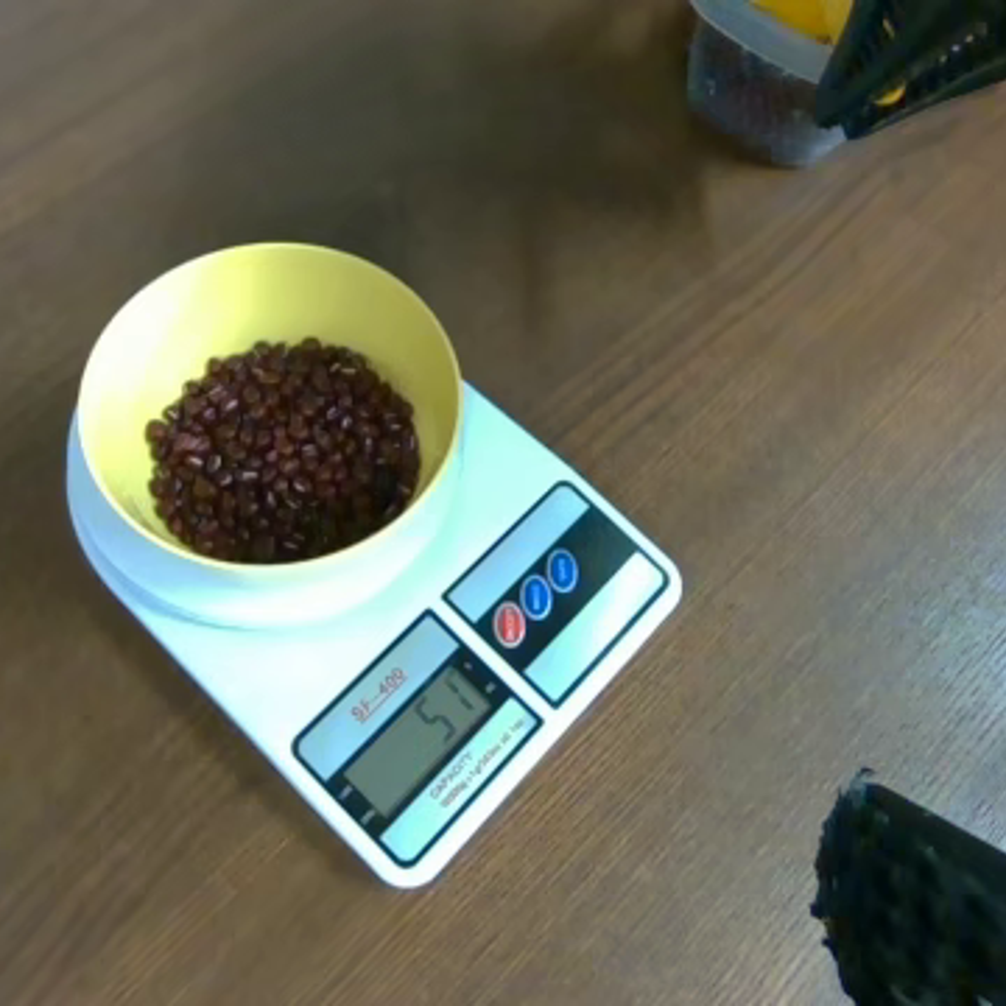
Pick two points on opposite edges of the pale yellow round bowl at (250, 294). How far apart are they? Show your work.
Real size ≈ 12.0 cm
Opposite edges: (87, 462), (456, 361)
Size in pixels = √((456 - 87)² + (462 - 361)²) = 383 px
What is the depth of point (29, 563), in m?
0.348
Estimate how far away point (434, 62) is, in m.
0.479
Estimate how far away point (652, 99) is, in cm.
47.0
